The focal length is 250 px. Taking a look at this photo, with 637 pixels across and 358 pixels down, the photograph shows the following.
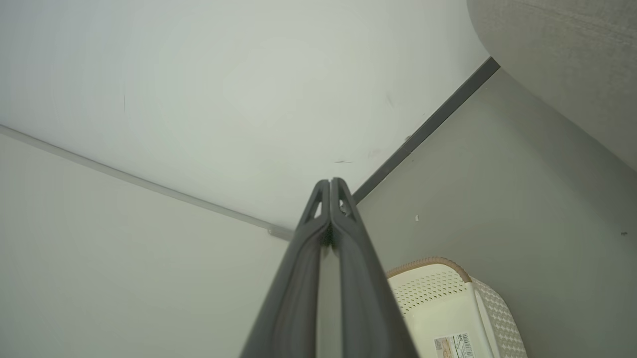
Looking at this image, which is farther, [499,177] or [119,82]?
[119,82]

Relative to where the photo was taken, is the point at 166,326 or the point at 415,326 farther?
the point at 166,326

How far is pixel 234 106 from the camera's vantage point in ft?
2.23

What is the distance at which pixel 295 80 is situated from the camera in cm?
62.8

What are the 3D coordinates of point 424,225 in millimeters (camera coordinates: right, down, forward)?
(272, 120, 626)

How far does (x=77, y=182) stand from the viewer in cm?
75.5

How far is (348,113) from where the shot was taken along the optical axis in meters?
0.69

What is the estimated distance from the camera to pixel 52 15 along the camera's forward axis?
1.682 ft

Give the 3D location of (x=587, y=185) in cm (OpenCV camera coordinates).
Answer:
(42.6, 1.1, 36.9)

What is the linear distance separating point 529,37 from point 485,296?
0.32 metres

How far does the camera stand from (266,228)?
102.2 centimetres

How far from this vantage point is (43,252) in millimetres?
609

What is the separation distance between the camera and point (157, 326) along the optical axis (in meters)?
0.65

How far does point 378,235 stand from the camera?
766mm

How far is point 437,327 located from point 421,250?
0.17 meters

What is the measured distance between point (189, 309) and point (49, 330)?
313mm

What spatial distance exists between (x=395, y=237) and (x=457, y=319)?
0.864ft

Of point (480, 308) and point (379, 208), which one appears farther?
point (379, 208)

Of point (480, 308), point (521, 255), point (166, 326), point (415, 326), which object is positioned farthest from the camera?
point (166, 326)

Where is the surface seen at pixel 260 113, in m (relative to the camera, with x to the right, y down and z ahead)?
(-0.161, -0.182, 0.694)

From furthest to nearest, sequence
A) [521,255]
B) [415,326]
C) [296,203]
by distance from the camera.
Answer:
[296,203] > [415,326] > [521,255]

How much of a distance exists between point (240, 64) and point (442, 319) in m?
0.72

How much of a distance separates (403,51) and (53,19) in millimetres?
809
